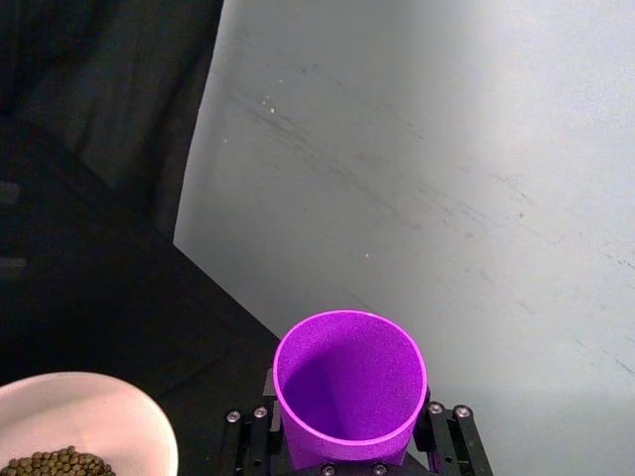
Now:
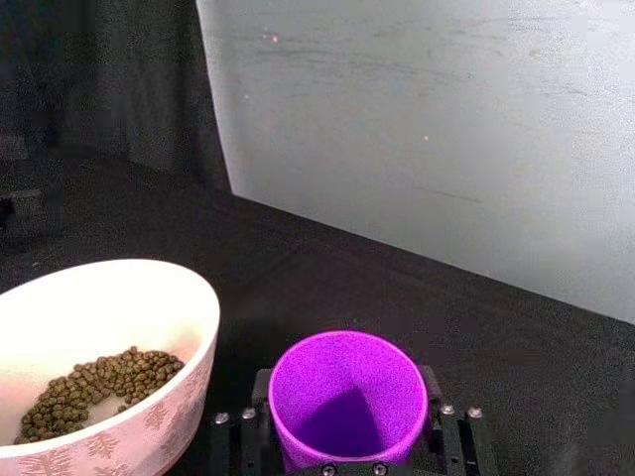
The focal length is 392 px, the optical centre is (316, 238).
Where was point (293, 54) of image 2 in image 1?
[283, 131]
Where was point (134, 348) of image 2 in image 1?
[72, 448]
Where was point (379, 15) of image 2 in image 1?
[368, 143]
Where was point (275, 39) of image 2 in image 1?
[272, 110]
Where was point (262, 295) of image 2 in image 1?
[193, 397]
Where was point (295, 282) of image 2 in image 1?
[224, 390]
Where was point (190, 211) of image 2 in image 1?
[143, 268]
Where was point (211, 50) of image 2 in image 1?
[209, 85]
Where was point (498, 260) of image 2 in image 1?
hidden
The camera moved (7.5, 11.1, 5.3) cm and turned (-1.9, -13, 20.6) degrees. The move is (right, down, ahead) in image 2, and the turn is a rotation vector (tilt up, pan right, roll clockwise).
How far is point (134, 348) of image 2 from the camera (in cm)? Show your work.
Same point in image 1: (72, 448)
Lens distortion: small
Without the rotation = (72, 448) rotated by (1.9, 13, -20.6) degrees = (258, 465)
Parallax in x = 258 − 134 = 124 px
Pixels from centre = 258 − 316 = -58 px
Depth = (focal length × move right − pixels from centre × move ahead) ÷ parallax = (392 × 7.5 − (-58) × 5.3) ÷ 124 = (2940 − (-307.4)) ÷ 124 = 3247.4 ÷ 124 = 26.2 cm
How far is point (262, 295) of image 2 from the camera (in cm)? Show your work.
Same point in image 1: (193, 397)
Lens distortion: small
Without the rotation = (193, 397) rotated by (1.9, 13, -20.6) degrees = (343, 394)
Parallax in y = 394 − 295 = 99 px
Pixels from centre = 394 − 238 = 156 px
Depth = (focal length × move down − pixels from centre × move ahead) ÷ parallax = (392 × 11.1 − 156 × 5.3) ÷ 99 = (4351.2 − 826.8) ÷ 99 = 3524.4 ÷ 99 = 35.6 cm
